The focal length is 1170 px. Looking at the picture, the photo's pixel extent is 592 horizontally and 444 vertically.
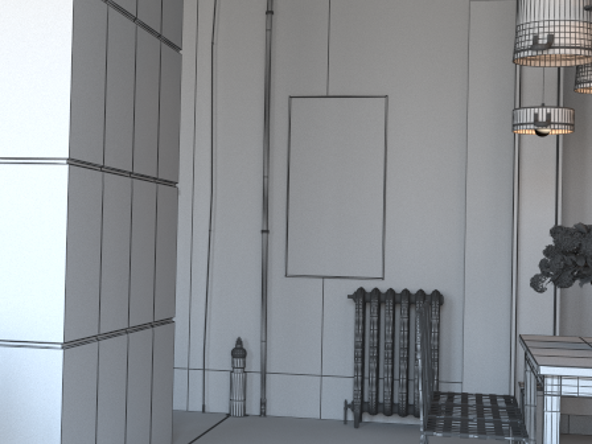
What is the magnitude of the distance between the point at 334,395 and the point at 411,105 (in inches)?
85.6

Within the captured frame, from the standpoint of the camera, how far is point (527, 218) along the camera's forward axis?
25.6 ft

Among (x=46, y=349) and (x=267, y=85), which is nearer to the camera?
(x=46, y=349)

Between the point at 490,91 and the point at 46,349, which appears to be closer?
the point at 46,349

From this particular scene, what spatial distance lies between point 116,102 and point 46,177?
827 millimetres

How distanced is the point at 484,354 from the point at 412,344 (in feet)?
1.72

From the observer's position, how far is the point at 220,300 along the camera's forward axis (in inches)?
343

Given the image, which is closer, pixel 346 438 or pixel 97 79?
pixel 97 79

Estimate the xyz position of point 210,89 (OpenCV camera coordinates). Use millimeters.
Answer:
(-640, -996, 8756)

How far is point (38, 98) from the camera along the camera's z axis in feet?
16.9

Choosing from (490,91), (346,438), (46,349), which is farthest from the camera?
(490,91)

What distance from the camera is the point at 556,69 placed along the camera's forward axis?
7.80 metres

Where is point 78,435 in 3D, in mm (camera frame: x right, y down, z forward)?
(-1002, 985, 5350)

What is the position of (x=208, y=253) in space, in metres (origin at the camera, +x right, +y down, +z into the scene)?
(-0.65, 0.23, 8.68)

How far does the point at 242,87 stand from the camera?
28.6 ft

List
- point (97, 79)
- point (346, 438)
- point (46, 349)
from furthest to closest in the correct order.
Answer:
point (346, 438)
point (97, 79)
point (46, 349)

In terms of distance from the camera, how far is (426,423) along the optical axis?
5239 millimetres

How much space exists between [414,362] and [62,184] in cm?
403

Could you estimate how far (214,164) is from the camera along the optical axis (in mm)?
8741

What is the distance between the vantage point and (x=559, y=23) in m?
5.90

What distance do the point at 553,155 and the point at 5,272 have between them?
13.2ft

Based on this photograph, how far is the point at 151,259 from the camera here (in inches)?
258

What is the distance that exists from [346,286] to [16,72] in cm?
394
